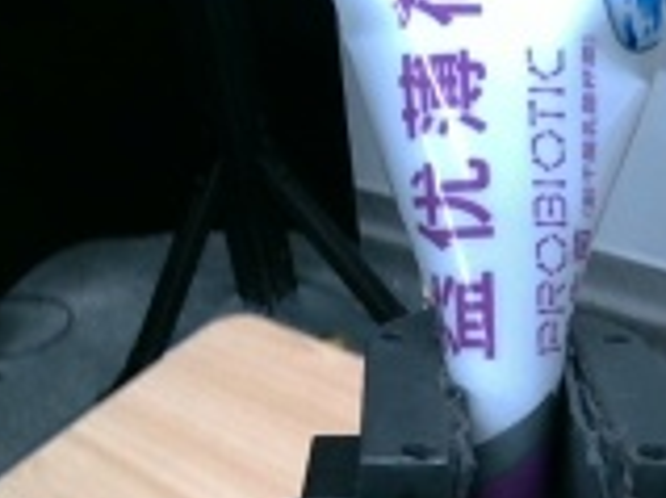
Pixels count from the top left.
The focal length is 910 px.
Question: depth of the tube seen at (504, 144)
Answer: 8.0 centimetres.

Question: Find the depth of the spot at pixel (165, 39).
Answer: 170.1 centimetres.

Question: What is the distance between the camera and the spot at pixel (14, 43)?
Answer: 148.6 centimetres.

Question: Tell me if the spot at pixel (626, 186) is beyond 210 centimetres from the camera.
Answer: No.

